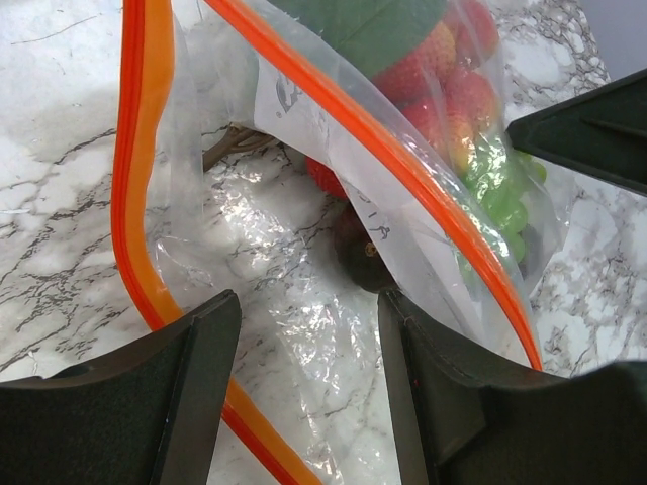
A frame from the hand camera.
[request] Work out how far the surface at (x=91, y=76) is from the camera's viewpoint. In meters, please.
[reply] ~0.16 m
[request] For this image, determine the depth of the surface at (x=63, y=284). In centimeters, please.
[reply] ~15 cm
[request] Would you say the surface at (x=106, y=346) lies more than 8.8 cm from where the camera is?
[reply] yep
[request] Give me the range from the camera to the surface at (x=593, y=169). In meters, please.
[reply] ~0.19 m
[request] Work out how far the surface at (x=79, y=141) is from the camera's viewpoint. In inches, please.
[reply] ~6 in
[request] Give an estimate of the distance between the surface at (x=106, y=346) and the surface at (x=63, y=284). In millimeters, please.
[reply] ~28 mm
